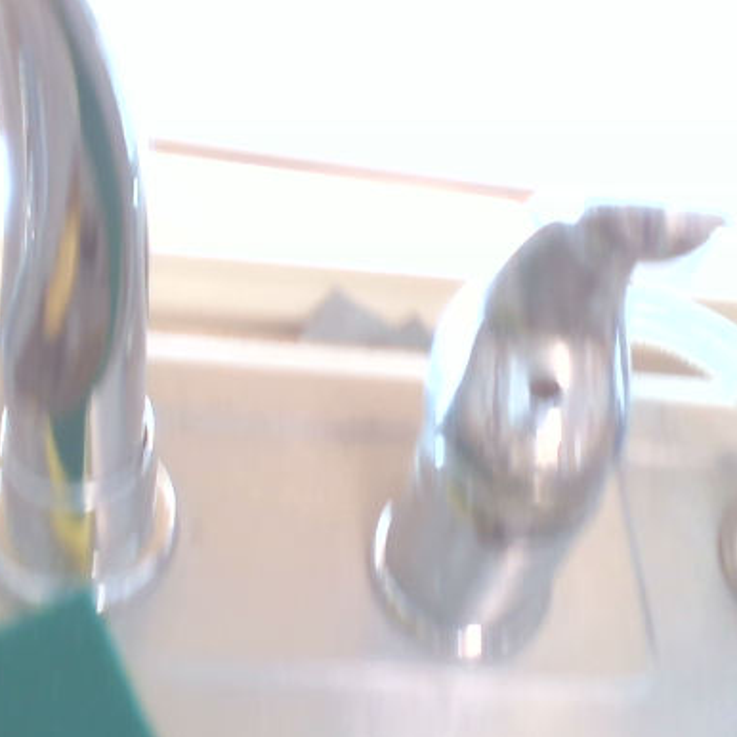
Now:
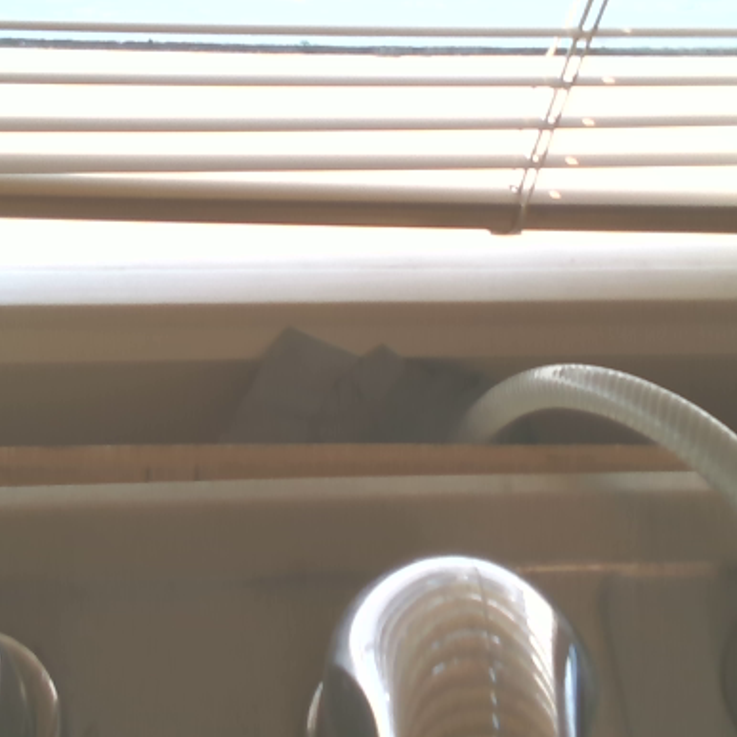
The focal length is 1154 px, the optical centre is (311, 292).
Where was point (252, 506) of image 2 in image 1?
[332, 375]
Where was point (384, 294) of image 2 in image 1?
[423, 267]
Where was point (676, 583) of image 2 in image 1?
[682, 469]
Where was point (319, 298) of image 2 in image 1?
[366, 264]
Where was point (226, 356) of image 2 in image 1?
[278, 309]
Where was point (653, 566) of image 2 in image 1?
[664, 455]
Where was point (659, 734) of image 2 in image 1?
[665, 581]
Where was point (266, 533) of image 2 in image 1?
[343, 396]
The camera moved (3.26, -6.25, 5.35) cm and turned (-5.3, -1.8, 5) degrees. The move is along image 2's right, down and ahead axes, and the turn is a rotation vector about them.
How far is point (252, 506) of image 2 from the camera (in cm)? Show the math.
Same point in image 1: (332, 375)
Lens distortion: small
With the camera's turn undone = (332, 375) rotated by (5.3, 1.8, -5) degrees = (371, 265)
Shift in y = 265 - 506 = -241 px
Pixels from centre = 265 - 292 = -27 px
Depth = (focal length * move down - pixels from centre * move ahead) / shift = (1154 * (-6.25) - (-27) * 5.35) / (-241) = (-7212.5 - (-144.45)) / (-241) = -7068.05 / (-241) = 29.3 cm
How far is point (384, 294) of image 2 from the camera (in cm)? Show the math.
Same point in image 1: (423, 267)
Lens distortion: small
With the camera's turn undone = (423, 267) rotated by (5.3, 1.8, -5) degrees = (453, 148)
Shift in y = 148 - 294 = -146 px
Pixels from centre = 148 - 292 = -144 px
Depth = (focal length * move down - pixels from centre * move ahead) / shift = (1154 * (-6.25) - (-144) * 5.35) / (-146) = (-7212.5 - (-770.4)) / (-146) = -6442.1 / (-146) = 44.1 cm
